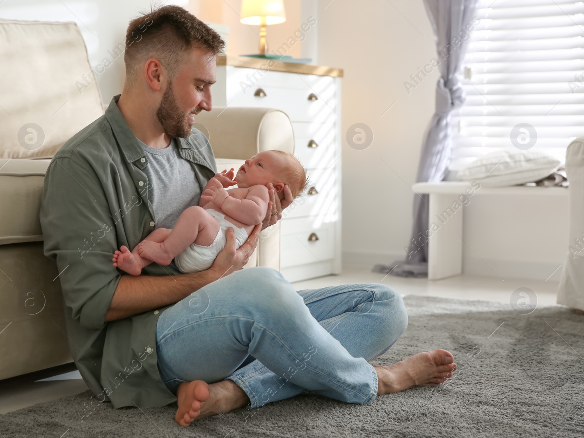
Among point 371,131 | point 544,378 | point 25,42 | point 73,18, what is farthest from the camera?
point 371,131

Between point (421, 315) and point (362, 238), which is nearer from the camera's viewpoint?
point (421, 315)

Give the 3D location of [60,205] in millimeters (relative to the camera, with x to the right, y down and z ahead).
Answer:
(-441, -27, 1184)

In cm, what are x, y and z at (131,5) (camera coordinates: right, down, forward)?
(-72, -96, 280)

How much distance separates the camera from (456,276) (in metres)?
3.28

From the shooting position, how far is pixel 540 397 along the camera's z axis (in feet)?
4.57

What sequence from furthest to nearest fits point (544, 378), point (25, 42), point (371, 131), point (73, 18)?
point (371, 131) → point (73, 18) → point (25, 42) → point (544, 378)

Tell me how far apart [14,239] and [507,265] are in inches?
103

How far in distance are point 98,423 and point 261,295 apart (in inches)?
16.4

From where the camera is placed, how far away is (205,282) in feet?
4.22

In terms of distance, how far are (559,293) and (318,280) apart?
1.12 m

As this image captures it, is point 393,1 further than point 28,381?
Yes

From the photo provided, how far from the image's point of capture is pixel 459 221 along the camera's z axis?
333cm

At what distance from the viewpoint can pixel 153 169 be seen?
1.35 m

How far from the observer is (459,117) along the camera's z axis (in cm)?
340

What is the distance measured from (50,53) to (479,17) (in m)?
2.22

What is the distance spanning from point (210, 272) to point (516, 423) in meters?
0.68

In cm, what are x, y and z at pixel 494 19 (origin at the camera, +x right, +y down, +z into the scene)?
(105, -104, 329)

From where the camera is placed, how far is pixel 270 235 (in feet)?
6.42

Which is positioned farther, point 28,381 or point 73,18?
point 73,18

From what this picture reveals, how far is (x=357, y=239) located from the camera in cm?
371

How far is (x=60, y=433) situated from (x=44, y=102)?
3.94 feet

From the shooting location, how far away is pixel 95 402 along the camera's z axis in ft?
4.37
